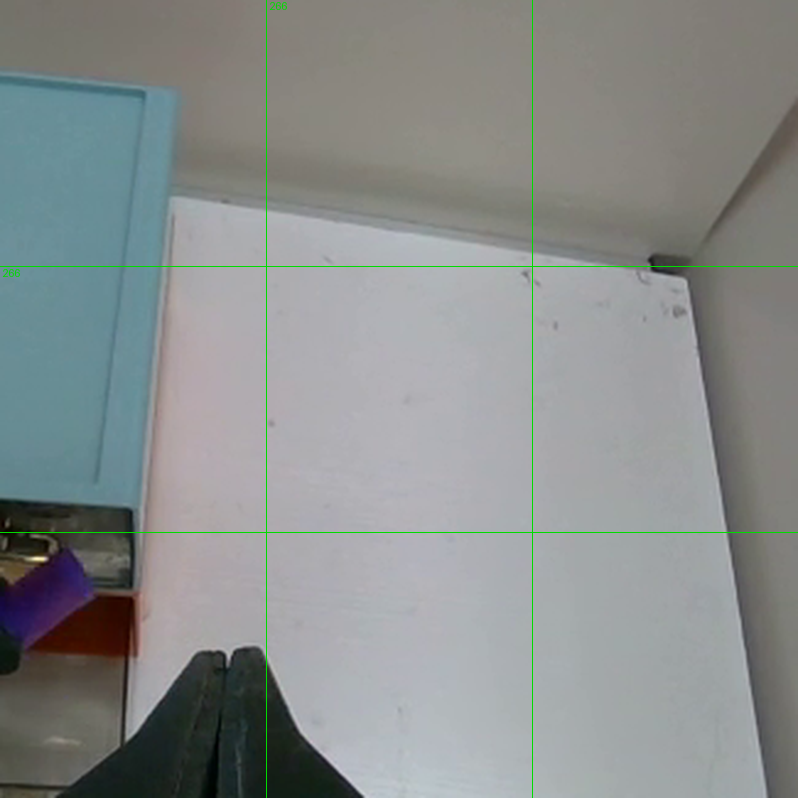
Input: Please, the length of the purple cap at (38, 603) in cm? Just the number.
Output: 3.4
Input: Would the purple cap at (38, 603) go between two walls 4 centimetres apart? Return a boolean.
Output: true
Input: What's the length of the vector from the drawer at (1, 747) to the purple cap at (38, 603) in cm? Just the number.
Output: 13.8
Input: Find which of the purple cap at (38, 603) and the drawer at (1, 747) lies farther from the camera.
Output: drawer
